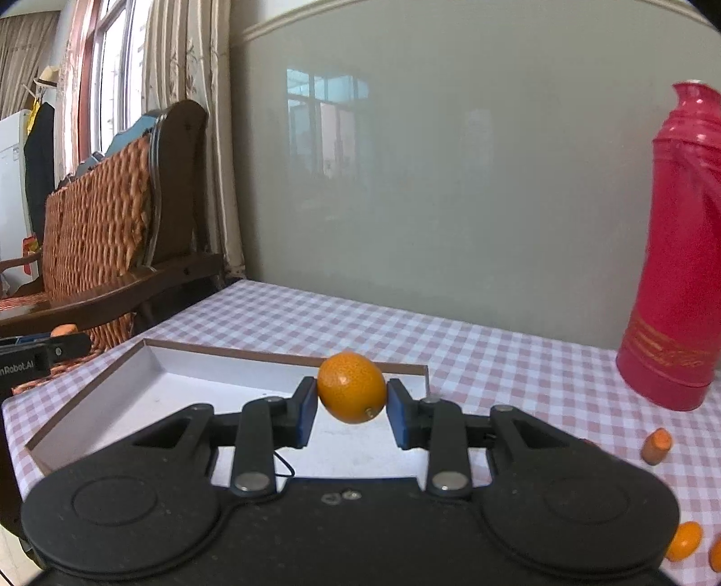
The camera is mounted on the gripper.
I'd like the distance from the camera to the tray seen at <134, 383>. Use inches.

The camera is 12.7 in from the tray seen at <134, 383>.

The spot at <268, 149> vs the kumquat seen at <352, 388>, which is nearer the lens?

The kumquat seen at <352, 388>, by the look of it.

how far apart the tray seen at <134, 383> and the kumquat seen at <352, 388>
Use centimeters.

~32.4 cm

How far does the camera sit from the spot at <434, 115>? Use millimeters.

Somewhere near 425 mm.

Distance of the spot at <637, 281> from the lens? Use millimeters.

The camera is 345 mm from the spot at <637, 281>.

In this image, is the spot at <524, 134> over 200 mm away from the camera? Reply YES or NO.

YES.

